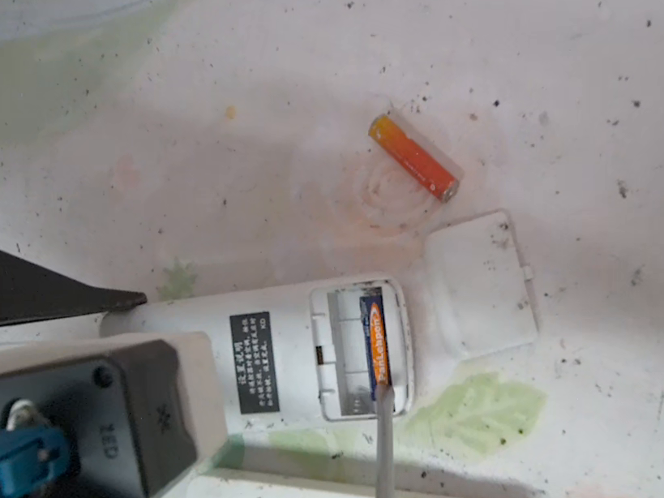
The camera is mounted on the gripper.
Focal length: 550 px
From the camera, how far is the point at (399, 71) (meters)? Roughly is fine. around 0.24 m
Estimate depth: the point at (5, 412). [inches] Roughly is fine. around 4 in
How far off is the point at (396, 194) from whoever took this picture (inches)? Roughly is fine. around 9 in
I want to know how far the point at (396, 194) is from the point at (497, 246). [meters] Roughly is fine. around 0.05 m
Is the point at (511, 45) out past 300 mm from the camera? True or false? false
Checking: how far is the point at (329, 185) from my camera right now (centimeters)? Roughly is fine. around 24 cm
